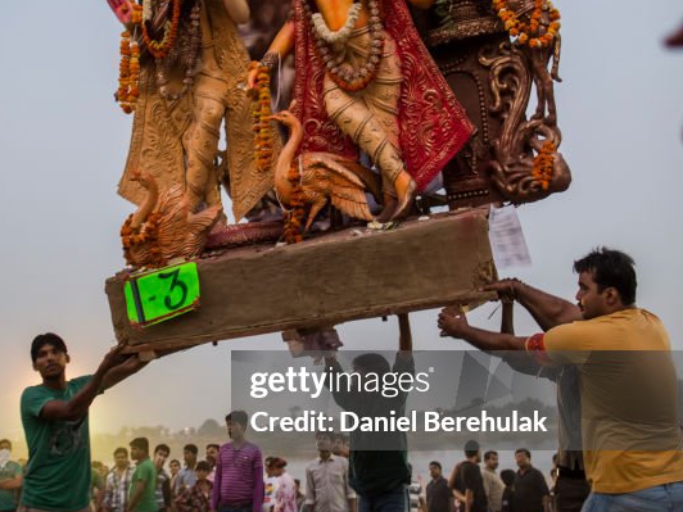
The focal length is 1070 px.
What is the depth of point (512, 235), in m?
5.180
